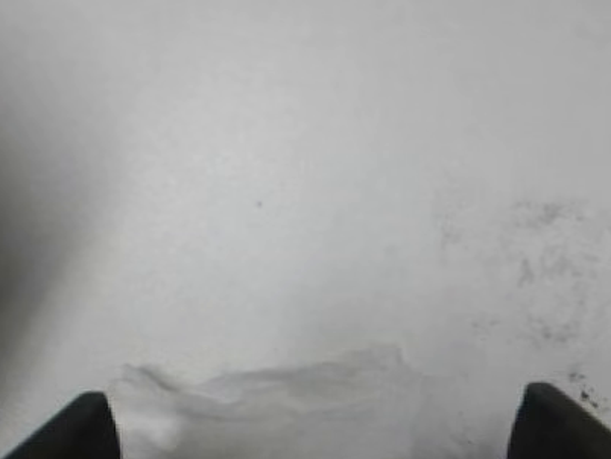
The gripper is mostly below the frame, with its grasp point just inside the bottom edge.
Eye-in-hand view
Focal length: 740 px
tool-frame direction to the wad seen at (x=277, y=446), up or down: down
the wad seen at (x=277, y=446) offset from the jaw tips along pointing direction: 0.032 m
